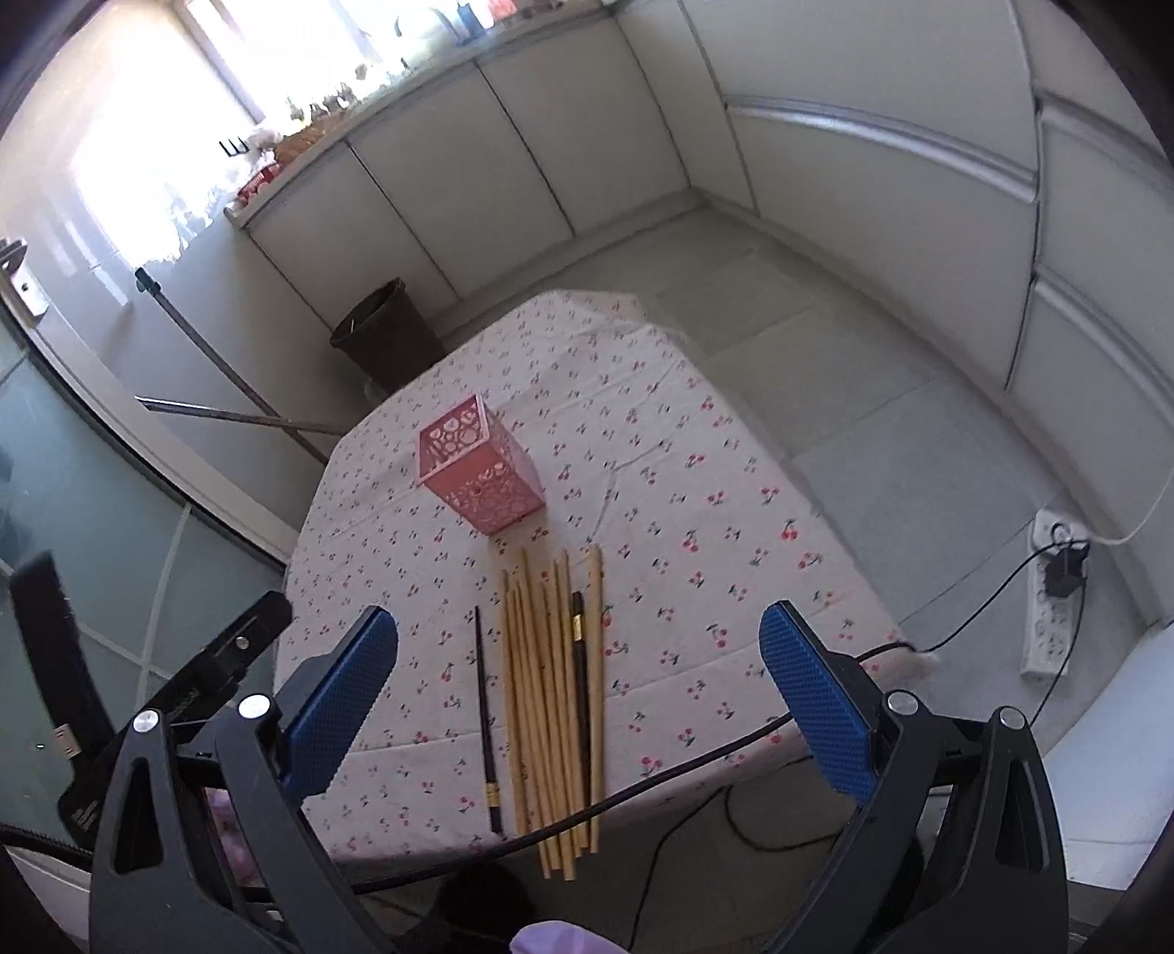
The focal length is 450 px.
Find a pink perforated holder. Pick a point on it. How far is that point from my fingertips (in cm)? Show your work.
Where the fingertips would meet: at (583, 610), depth ~ 12.9 cm
Pink perforated holder: at (470, 461), depth ~ 36.3 cm
Ahead = object depth - fingertip depth = 36.3 - 12.9 = 23.4 cm
Right of the fingertips ~ -9.0 cm
Down from the fingertips ~ -5.6 cm
Distance = sqrt(ahead**2 + right**2 + down**2) = sqrt(23.4**2 + (-9.0)**2 + (-5.6)**2) = 25.7 cm
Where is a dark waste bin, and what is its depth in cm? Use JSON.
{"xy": [385, 336], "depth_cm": 103.6}
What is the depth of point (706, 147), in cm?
89.7
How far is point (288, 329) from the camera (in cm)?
101.9
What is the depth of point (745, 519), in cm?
32.9
